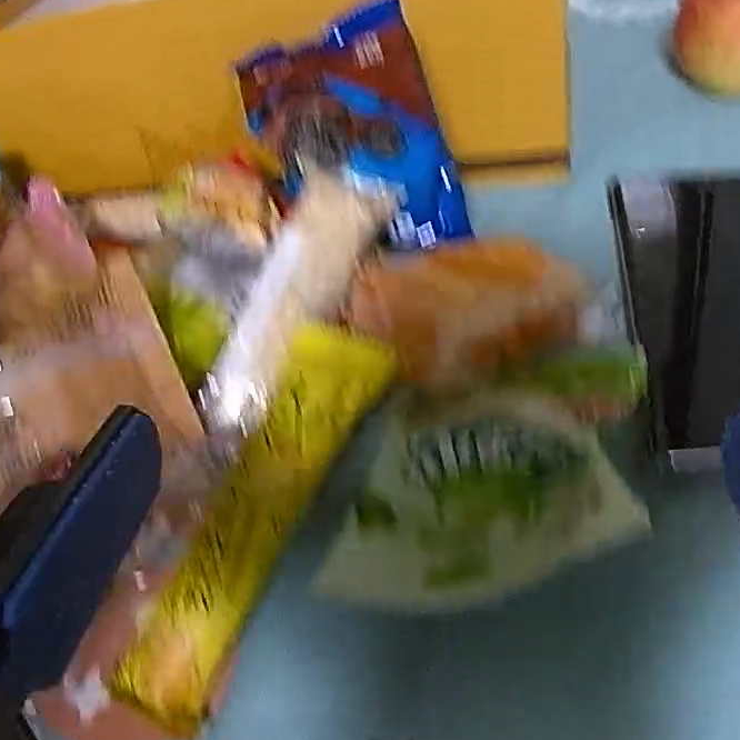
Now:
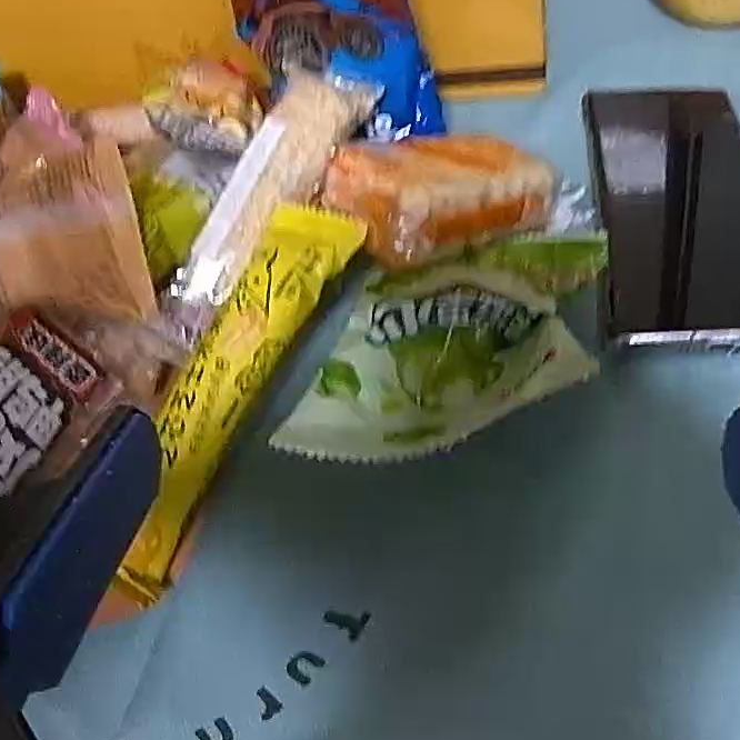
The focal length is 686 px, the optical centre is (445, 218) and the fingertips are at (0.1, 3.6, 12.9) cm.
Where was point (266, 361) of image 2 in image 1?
[298, 496]
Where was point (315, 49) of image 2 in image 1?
[331, 145]
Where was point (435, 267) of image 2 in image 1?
[470, 393]
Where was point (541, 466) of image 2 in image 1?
[584, 599]
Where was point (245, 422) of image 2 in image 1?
[279, 559]
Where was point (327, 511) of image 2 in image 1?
[367, 646]
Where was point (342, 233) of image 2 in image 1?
[372, 360]
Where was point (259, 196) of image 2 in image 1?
[281, 312]
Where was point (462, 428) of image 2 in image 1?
[509, 578]
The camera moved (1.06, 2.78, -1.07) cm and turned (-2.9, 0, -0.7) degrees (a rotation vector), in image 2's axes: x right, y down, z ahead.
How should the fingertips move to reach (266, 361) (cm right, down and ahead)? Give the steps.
Same point in image 1: (298, 496)
Lens distortion: too large to triangulate
Estimated depth ≈ 19.8 cm
Right of the camera ≈ -5.4 cm
Down from the camera ≈ 4.3 cm
Offset = (right, down, depth) - fingertips = (-5.4, 4.3, 19.8) - (0.1, 3.6, 12.9) = (-5.5, 0.7, 6.9) cm
Would the fingertips close on that exact spot? no
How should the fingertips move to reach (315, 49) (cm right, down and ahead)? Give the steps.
Same point in image 1: (331, 145)
Lens distortion: too large to triangulate
Estimated depth ≈ 26.5 cm
Right of the camera ≈ -5.2 cm
Down from the camera ≈ -6.8 cm
Offset = (right, down, depth) - fingertips = (-5.2, -6.8, 26.5) - (0.1, 3.6, 12.9) = (-5.3, -10.4, 13.6) cm
Would the fingertips close on that exact spot? no
